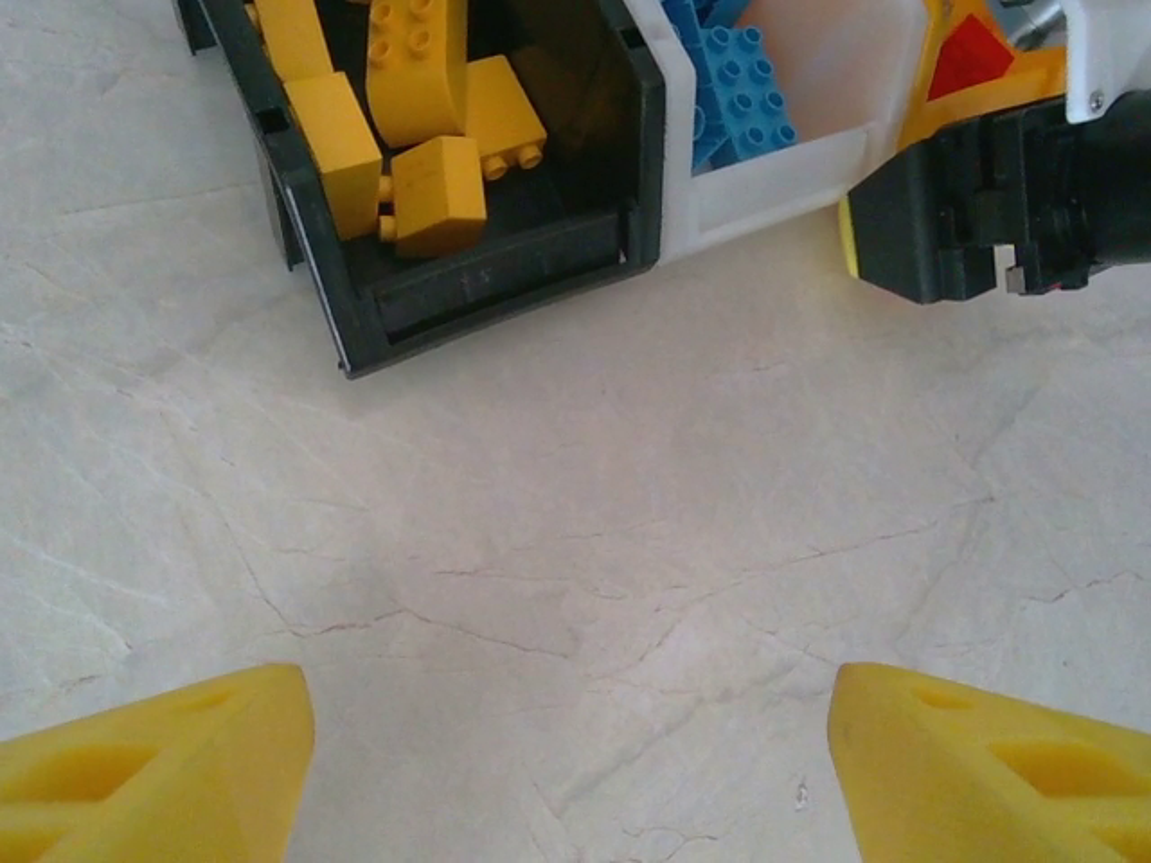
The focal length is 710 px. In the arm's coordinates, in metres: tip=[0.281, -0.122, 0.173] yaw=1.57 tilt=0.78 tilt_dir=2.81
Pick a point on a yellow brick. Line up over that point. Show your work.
Yellow brick: at (326, 106)
Going straight down, the gripper lands at: (425, 660)
Offset right in the picture ≈ -0.044 m
Offset up in the picture ≈ 0.163 m
Picture right, in the arm's axes = (cos(yaw), sin(yaw)) = (cos(1.57), sin(1.57)) = (0.001, 1.000)
Picture up, in the arm's axes = (-sin(yaw), cos(yaw)) = (-1.000, 0.001)
Move = offset right · picture right + offset up · picture up = -0.044 · (0.001, 1.000) + 0.163 · (-1.000, 0.001) = (-0.163, -0.044) m
Goal = tip + move = (0.281, -0.122) + (-0.163, -0.044) = (0.118, -0.166) m
Length of the move = √((-0.163)² + (-0.044)²) = 0.169 m
Lined up before moving (within 0.02 m)? 0.169 ≥ 0.02, so no
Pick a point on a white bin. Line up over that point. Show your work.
White bin: at (846, 54)
Going straight down, the gripper lands at: (425, 660)
Offset right in the picture ≈ 0.151 m
Offset up in the picture ≈ 0.234 m
Picture right, in the arm's axes = (cos(yaw), sin(yaw)) = (cos(1.57), sin(1.57)) = (0.001, 1.000)
Picture up, in the arm's axes = (-sin(yaw), cos(yaw)) = (-1.000, 0.001)
Move = offset right · picture right + offset up · picture up = 0.151 · (0.001, 1.000) + 0.234 · (-1.000, 0.001) = (-0.234, 0.151) m
Goal = tip + move = (0.281, -0.122) + (-0.234, 0.151) = (0.047, 0.029) m
Length of the move = √((-0.234)² + 0.151²) = 0.278 m
Lined up before moving (within 0.02 m)? 0.278 ≥ 0.02, so no
